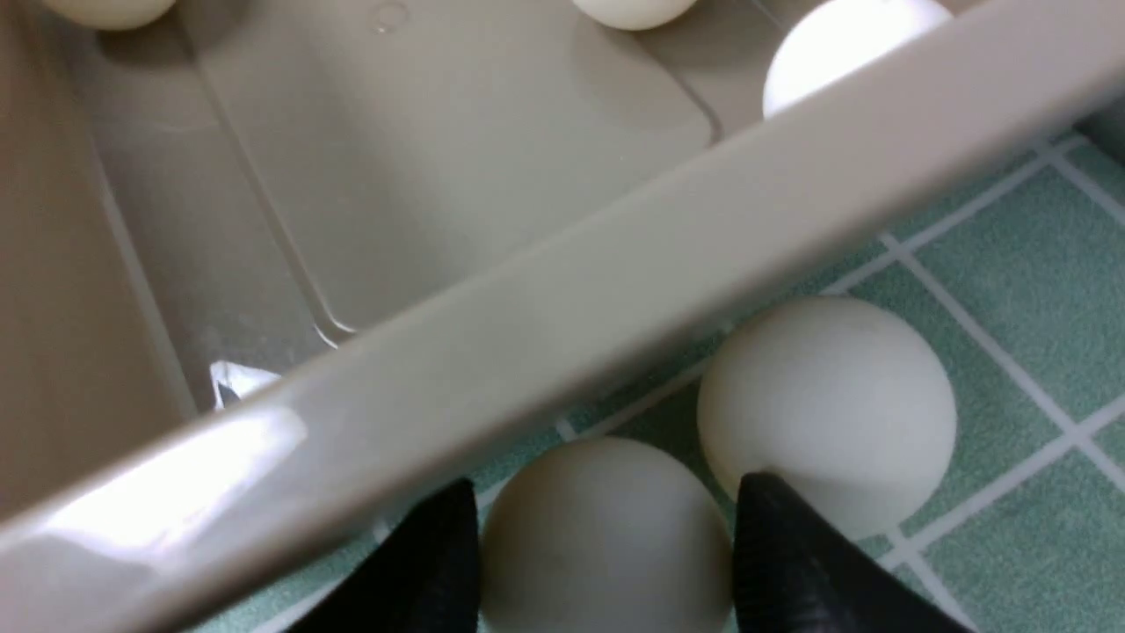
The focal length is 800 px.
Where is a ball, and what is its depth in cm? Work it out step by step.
Position in the image: (826, 389)
Opposite edges: (708, 368), (951, 452)
Span in pixels = sqrt((951 - 708)^2 + (452 - 368)^2) = 257 px
Actual span: about 3.7 cm
Depth = focal length * actual span / span in pixels = 800 * 3.7 / 257 = 11.5 cm
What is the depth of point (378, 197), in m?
0.176
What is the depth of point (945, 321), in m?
0.158
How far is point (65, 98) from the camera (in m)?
0.199
